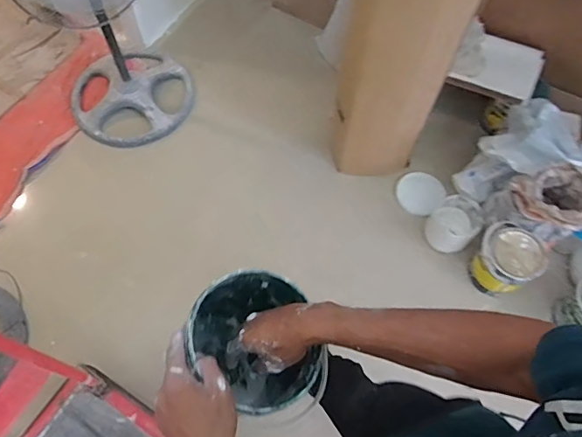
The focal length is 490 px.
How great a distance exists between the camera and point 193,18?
80.14 inches

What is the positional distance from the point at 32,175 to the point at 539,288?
5.953ft

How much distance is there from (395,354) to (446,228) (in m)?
1.317

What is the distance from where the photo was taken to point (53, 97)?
6.264 feet

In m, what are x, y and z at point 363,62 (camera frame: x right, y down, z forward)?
(0.218, -0.473, 1.486)

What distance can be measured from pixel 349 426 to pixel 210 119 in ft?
4.364

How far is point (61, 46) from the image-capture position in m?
2.051

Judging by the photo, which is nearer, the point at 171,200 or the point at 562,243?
the point at 562,243

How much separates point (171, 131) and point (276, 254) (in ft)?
2.132

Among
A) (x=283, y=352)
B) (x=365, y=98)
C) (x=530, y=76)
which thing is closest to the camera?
(x=283, y=352)

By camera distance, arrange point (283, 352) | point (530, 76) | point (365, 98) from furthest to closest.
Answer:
1. point (530, 76)
2. point (365, 98)
3. point (283, 352)

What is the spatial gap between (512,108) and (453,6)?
0.699 m

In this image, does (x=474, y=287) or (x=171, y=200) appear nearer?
(x=474, y=287)

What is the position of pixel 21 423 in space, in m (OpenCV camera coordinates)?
(-0.712, 0.541, 1.263)

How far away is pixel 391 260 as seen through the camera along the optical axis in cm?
184.9

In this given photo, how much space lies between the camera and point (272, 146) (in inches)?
77.76

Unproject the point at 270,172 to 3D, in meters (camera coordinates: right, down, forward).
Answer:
(-0.085, -0.188, 1.996)

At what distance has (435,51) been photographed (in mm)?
1367

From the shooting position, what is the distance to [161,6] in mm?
2114

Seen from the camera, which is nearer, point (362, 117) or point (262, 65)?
point (362, 117)

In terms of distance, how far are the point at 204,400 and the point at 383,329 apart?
202 millimetres

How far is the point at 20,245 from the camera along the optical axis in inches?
65.63

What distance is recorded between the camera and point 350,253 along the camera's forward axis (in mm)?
1923
